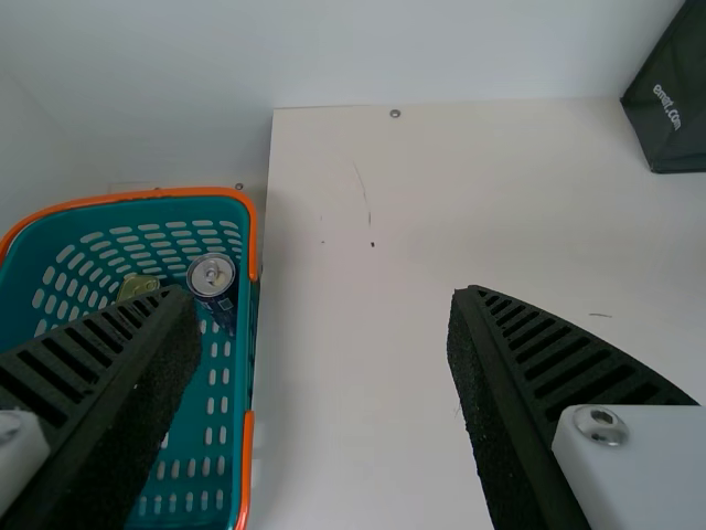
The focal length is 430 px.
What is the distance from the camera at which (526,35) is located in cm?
51.3

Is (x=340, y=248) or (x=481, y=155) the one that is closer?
(x=340, y=248)

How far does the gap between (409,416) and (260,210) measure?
410mm

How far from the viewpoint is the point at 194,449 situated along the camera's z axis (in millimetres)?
528

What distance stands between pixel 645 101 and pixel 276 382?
1.867ft

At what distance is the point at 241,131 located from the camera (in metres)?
0.64

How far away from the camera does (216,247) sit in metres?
0.57

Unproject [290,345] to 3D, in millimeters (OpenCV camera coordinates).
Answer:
(-65, 90, 451)

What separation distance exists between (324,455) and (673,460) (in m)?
0.38

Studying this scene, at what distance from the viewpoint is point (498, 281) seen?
0.48 metres

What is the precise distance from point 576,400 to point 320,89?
56.2 cm

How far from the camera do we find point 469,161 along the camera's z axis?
55.2cm

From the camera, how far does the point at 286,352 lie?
44.8 cm

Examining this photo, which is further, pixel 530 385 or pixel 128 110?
pixel 128 110

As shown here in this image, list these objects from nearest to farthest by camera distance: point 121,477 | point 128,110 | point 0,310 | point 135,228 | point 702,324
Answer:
1. point 121,477
2. point 0,310
3. point 702,324
4. point 135,228
5. point 128,110

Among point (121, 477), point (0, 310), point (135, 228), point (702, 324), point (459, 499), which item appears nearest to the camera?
point (121, 477)

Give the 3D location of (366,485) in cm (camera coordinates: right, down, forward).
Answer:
(1.3, 20.6, 39.0)

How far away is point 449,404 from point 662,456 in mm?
380

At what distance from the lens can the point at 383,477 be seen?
0.39m

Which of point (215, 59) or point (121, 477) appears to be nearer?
point (121, 477)

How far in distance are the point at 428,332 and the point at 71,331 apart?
39.1cm

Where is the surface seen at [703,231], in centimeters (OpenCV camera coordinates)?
(40.9, -3.2, 49.8)

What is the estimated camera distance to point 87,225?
50.6 centimetres
